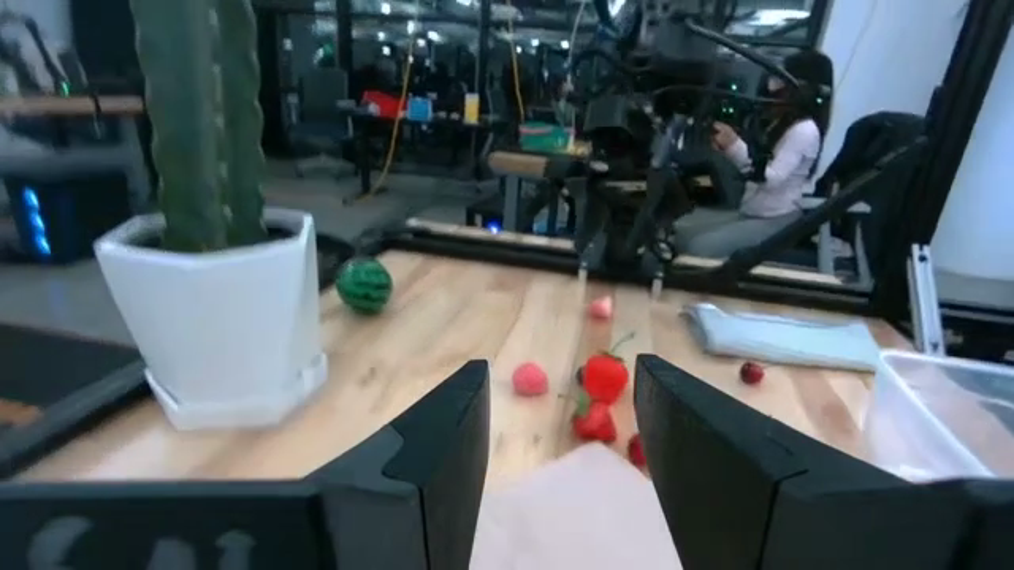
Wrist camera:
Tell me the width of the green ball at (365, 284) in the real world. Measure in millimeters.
61 mm
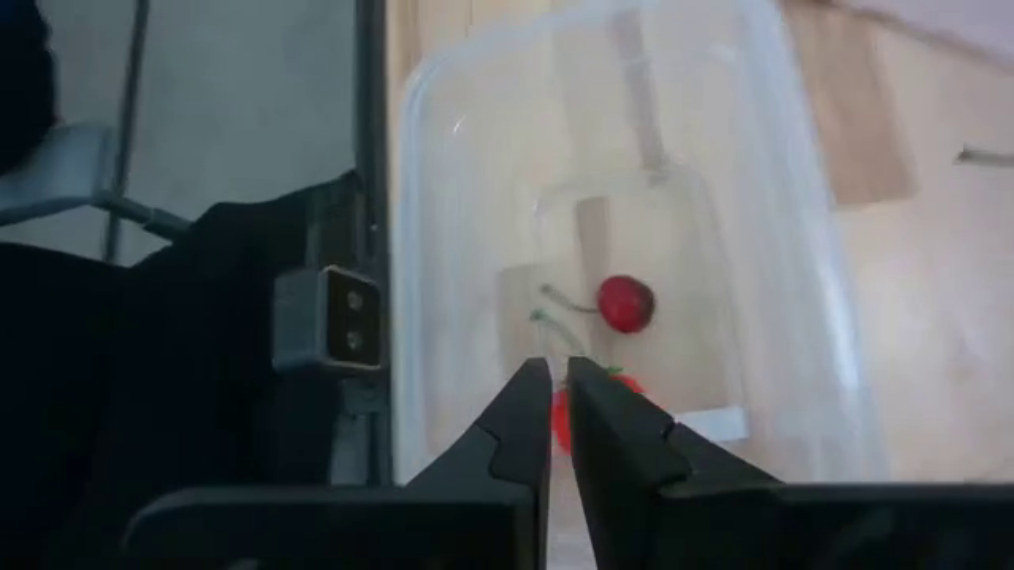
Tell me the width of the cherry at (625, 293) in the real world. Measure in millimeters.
23 mm
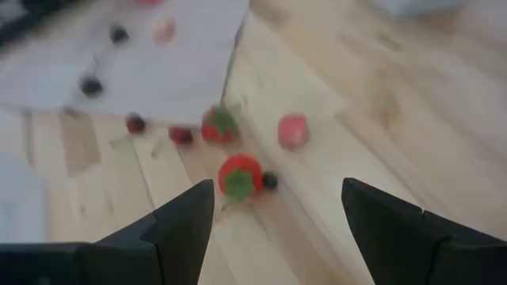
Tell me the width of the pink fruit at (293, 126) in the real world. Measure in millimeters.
28 mm
